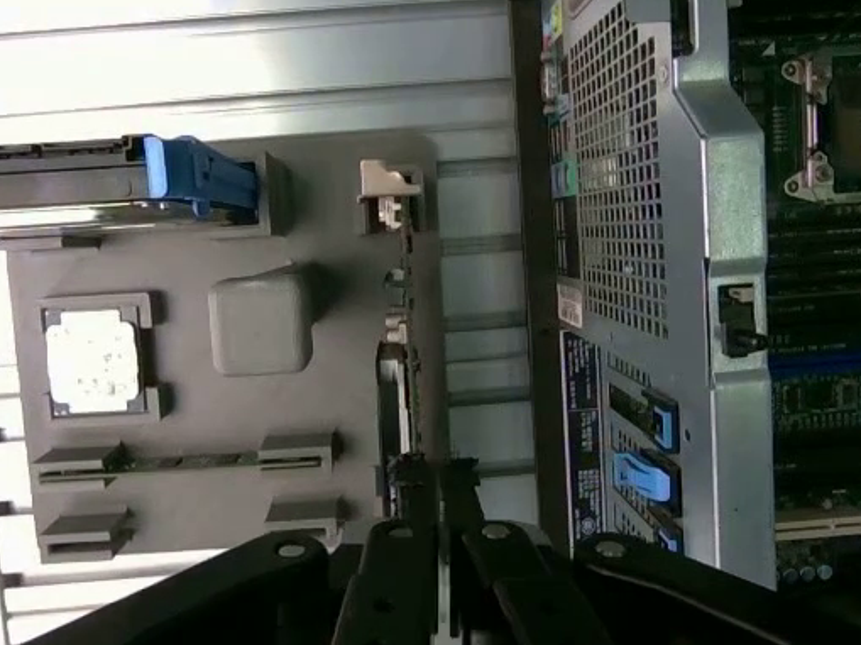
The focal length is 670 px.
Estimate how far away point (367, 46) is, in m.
0.334
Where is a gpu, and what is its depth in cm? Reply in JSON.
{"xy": [400, 381], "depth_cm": 26.6}
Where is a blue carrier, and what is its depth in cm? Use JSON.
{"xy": [188, 175], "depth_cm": 18.9}
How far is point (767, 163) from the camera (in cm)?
32.3
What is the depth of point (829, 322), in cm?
33.0
